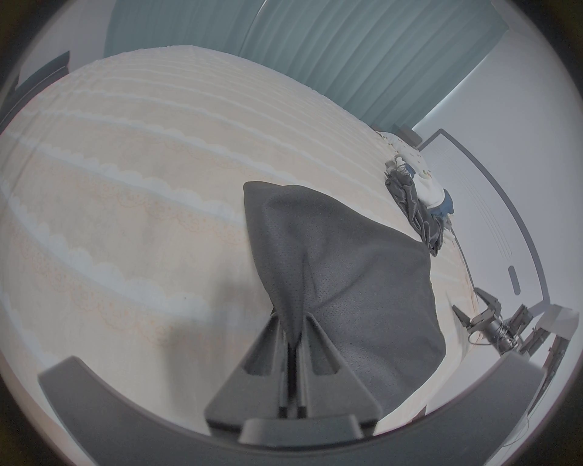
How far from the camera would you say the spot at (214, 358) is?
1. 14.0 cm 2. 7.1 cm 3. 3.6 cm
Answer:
2
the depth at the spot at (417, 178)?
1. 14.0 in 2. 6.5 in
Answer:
1
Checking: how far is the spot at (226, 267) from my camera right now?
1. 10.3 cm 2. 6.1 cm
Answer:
1
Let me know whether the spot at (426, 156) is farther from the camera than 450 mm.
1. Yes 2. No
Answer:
1
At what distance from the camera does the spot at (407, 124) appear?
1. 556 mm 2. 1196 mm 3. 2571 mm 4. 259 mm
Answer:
2
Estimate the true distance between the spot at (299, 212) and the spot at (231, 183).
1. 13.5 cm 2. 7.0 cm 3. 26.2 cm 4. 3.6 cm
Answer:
2
